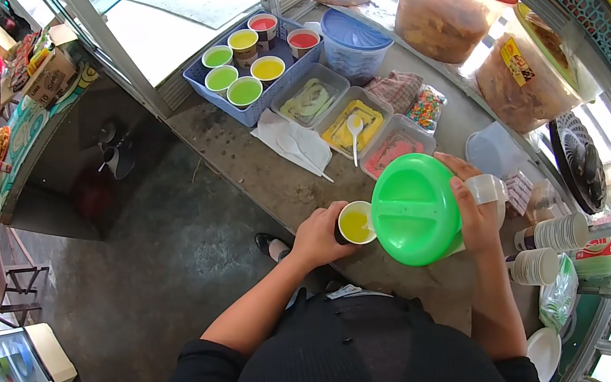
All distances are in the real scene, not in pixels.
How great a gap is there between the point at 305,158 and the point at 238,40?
34.1cm

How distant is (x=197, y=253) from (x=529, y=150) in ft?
5.222

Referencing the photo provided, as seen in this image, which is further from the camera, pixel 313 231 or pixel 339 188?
pixel 339 188

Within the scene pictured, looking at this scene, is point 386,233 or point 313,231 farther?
point 313,231

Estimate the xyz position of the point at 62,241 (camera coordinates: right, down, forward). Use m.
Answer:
(-2.063, 0.367, 1.543)

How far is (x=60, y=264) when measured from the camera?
1.505 metres

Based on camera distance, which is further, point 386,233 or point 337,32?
point 337,32

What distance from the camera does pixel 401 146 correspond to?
1.949ft

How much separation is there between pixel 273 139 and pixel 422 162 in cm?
33.6

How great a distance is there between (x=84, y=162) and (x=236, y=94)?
1763mm

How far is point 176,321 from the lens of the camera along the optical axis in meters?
1.322

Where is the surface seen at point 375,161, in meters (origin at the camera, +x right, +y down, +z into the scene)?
(0.157, -0.066, 0.585)

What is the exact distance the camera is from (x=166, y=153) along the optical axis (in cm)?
166.0

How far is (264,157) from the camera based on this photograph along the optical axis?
0.588m

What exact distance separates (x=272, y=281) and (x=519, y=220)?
0.658 meters

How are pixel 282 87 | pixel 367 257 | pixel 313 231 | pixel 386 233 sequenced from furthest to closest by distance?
pixel 282 87, pixel 367 257, pixel 313 231, pixel 386 233

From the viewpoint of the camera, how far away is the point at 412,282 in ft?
1.708

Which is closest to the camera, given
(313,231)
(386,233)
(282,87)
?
(386,233)

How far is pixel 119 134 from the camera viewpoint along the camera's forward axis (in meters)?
1.615

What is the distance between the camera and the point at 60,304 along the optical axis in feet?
4.722

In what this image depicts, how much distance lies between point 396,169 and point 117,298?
6.196 feet

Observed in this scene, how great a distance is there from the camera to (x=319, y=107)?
62.2cm

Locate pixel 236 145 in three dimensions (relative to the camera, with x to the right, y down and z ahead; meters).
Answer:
(-0.158, -0.105, 0.596)
